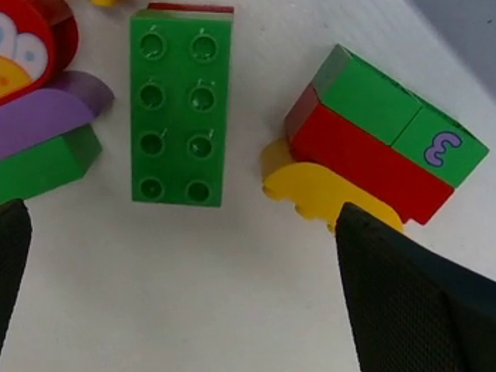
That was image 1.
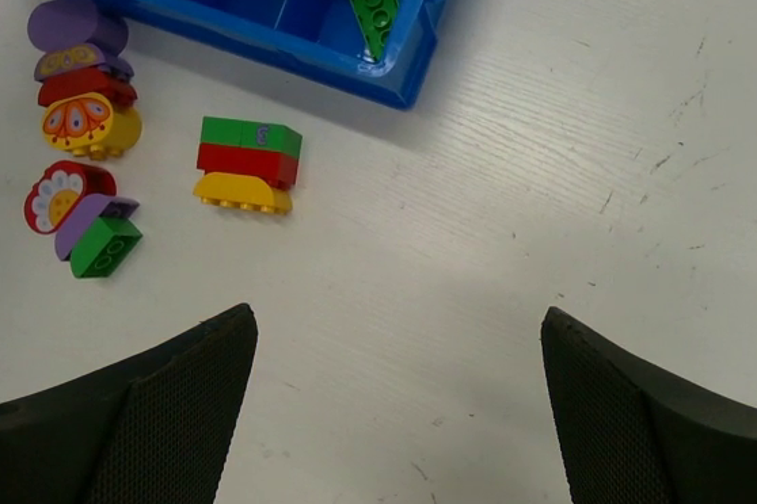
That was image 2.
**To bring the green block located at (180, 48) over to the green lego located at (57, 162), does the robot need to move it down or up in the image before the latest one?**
down

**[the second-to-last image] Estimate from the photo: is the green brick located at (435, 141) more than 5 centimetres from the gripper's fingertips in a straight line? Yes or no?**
yes

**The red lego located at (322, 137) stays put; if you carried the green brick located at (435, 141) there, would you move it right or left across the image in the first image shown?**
left

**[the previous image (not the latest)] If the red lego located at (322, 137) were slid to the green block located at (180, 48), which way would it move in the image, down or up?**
up

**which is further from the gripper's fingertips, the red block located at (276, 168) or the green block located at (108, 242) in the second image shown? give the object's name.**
the green block

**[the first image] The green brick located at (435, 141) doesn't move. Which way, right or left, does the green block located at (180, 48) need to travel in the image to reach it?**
right

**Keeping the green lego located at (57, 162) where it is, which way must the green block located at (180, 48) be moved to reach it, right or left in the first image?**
left

